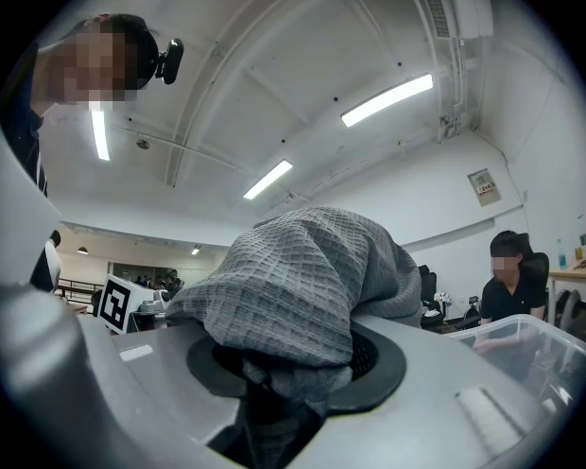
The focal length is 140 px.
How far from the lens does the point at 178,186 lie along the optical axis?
2.69m

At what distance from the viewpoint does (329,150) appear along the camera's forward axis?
7.725 feet

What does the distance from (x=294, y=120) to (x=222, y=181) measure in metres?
2.02

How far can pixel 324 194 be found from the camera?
318.7 cm

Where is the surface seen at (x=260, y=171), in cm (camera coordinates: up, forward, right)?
(131.3, 280.8, -68.4)

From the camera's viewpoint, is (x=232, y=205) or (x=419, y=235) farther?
(x=232, y=205)

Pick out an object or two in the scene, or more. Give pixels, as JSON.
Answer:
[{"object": "fabric", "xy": [298, 273]}]

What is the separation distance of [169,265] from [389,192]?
7840 millimetres

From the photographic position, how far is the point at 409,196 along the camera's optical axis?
1967mm

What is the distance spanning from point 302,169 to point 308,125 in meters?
0.98

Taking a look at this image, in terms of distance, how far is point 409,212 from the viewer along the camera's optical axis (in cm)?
196.0

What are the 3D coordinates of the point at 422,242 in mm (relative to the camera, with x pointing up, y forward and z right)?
(-128, 1818, 2072)

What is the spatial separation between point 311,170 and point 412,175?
6.355 feet

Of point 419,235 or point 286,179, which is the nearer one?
point 419,235

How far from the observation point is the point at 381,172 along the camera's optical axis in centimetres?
233.4

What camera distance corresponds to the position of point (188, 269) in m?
5.53

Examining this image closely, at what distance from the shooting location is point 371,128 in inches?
72.98

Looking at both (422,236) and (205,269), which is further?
(205,269)
